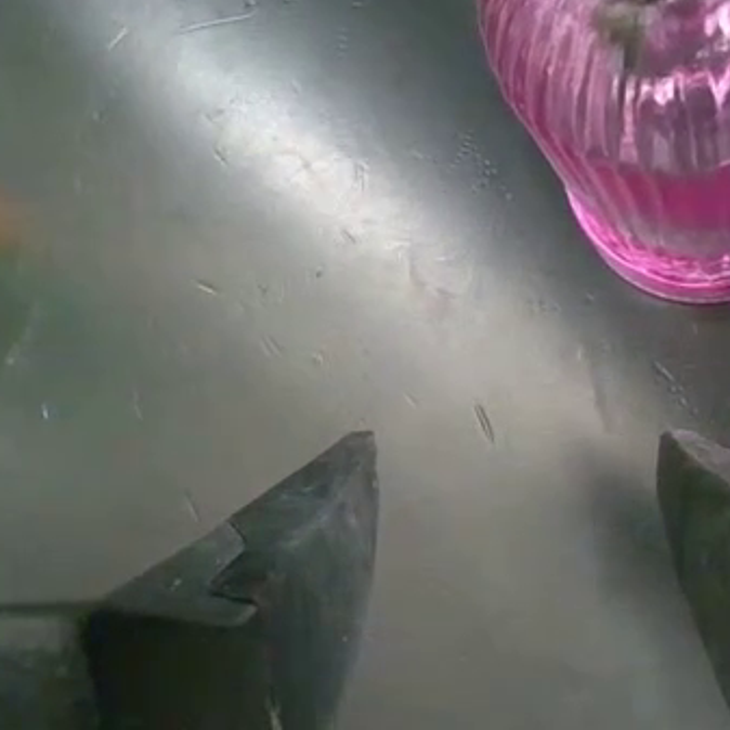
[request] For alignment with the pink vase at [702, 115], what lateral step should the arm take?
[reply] 0.019 m right
